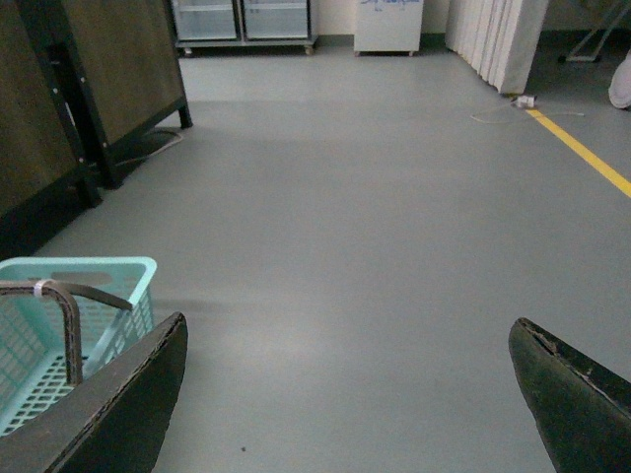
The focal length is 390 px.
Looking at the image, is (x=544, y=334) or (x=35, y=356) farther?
(x=35, y=356)

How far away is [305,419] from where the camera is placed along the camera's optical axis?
25.48 inches

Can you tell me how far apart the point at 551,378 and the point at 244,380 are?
27.08 inches

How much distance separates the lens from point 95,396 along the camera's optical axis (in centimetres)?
6.9

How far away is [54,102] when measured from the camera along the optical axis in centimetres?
106.4

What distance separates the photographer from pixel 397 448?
0.600 m

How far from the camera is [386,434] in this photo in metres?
0.619

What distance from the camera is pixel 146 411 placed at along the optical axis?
7.9 cm

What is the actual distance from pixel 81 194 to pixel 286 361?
0.911 m

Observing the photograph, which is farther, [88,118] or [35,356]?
[88,118]

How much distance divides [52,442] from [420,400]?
0.686 m

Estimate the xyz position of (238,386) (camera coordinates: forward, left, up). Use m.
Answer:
(0.699, 0.139, -0.260)

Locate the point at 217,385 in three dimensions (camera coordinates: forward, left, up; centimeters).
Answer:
(70.2, 17.6, -25.9)

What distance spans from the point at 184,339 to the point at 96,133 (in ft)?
4.421

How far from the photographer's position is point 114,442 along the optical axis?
6.9 centimetres

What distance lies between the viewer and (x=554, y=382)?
8.2 cm

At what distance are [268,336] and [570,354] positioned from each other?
0.746 metres

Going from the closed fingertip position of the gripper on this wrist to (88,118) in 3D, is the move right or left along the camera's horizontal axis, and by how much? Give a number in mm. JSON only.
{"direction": "left", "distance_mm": 703}

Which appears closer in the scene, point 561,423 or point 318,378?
point 561,423

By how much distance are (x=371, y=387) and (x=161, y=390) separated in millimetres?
659

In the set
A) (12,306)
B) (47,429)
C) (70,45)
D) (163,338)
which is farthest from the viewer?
(70,45)

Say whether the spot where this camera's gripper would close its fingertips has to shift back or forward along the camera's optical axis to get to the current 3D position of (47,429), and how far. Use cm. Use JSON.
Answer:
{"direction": "back", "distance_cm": 3.8}

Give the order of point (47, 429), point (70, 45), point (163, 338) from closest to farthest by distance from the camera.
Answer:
1. point (47, 429)
2. point (163, 338)
3. point (70, 45)

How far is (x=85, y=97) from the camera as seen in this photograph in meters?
1.156

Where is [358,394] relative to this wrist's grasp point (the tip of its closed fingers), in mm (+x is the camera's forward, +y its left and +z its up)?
(578, -66, -243)

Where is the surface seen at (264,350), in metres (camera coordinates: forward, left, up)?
(0.766, 0.099, -0.213)

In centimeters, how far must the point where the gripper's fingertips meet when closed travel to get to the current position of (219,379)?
67.8
